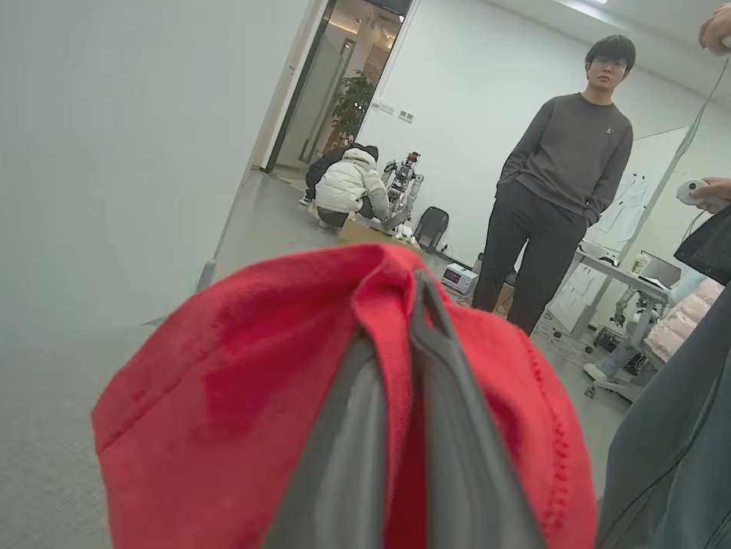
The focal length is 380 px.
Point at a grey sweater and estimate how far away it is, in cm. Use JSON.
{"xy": [563, 175], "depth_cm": 186.2}
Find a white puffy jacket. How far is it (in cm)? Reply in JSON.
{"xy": [350, 187], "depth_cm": 312.0}
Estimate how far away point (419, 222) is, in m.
4.367
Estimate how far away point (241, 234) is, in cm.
228.5
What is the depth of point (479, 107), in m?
4.122
